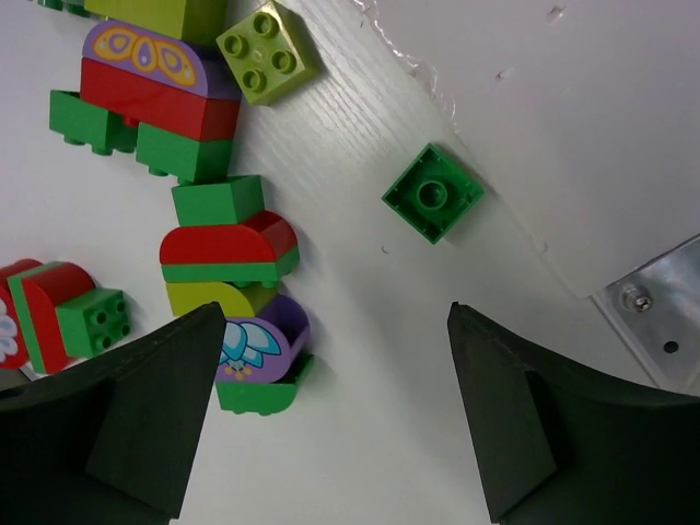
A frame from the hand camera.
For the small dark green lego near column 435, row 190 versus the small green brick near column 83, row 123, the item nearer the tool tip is the small dark green lego.
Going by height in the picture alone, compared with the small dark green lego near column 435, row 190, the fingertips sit lower.
